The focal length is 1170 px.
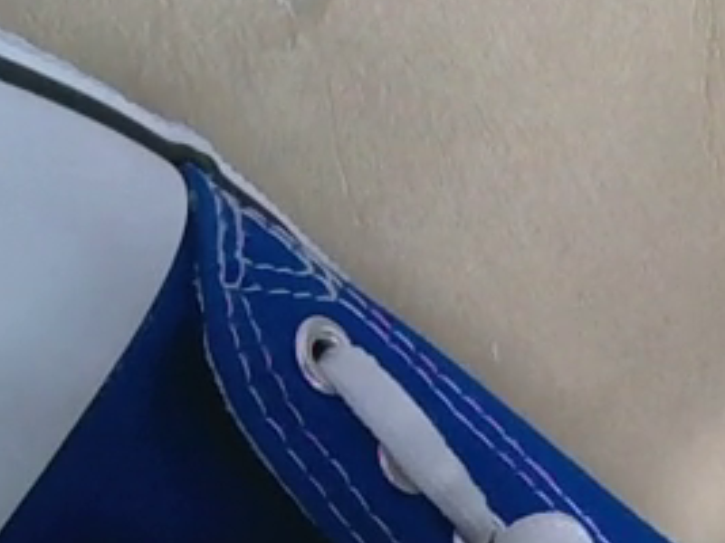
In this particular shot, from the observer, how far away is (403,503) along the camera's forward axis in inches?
5.68

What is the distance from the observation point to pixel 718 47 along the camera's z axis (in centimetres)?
24.2

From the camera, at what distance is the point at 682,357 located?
0.240 m

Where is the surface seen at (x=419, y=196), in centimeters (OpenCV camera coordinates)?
(1.1, -1.2, 20.1)

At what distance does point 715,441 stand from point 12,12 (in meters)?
0.164

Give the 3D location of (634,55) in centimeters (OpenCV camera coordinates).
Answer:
(5.4, -4.2, 22.8)

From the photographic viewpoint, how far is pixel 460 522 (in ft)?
0.475

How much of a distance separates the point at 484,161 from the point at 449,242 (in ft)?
0.053

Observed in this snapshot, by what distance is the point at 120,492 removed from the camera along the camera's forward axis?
13.1 cm

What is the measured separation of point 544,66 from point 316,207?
0.055 m

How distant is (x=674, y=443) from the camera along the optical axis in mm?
240

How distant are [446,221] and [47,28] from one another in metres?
0.071

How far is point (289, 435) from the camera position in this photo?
0.137m

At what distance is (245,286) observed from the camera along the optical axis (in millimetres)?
137

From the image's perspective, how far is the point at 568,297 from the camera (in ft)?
0.725

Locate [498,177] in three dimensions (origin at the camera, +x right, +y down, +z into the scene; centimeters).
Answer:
(2.5, -1.6, 21.1)
